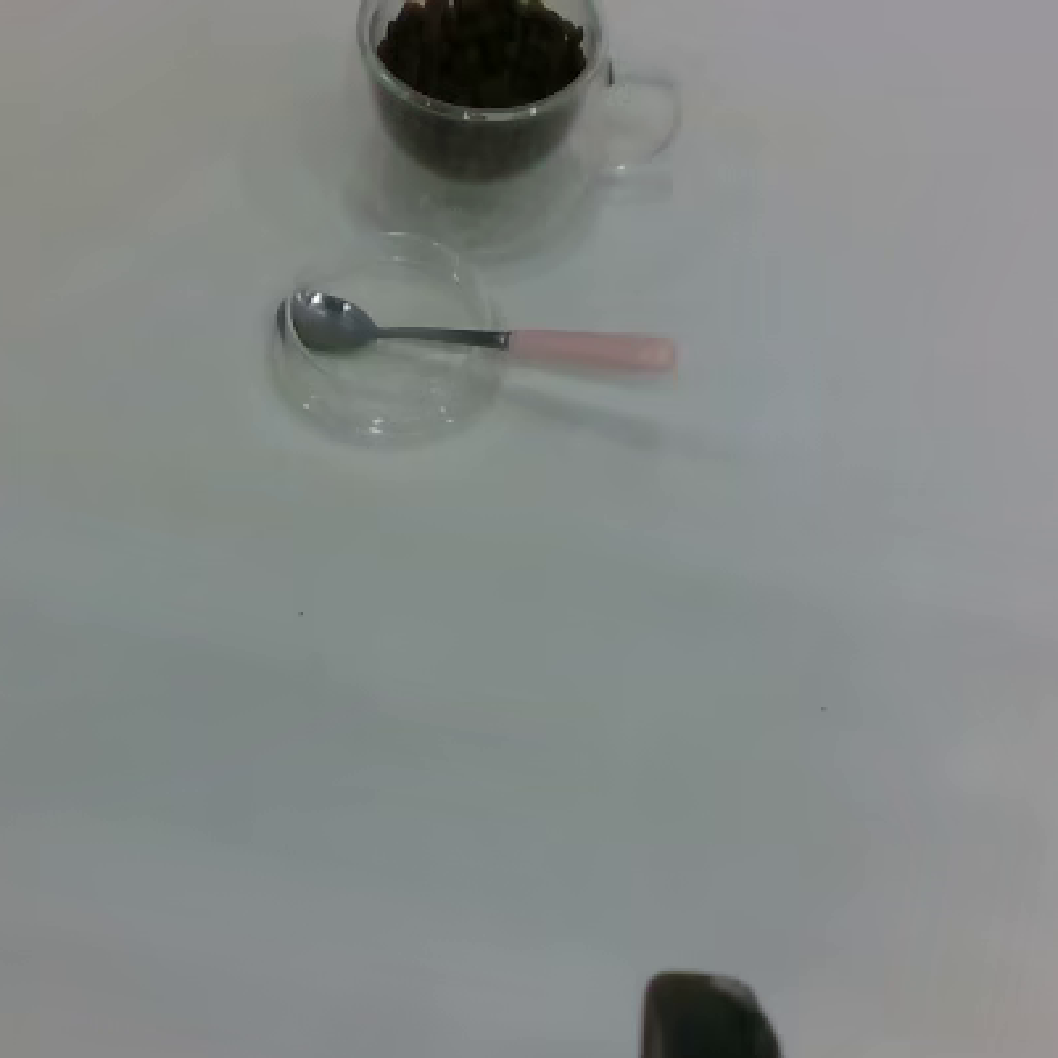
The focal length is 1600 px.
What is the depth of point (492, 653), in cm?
53.4
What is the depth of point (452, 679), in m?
0.529
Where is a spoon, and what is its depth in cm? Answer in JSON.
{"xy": [333, 323], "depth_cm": 59.6}
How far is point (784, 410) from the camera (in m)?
0.585
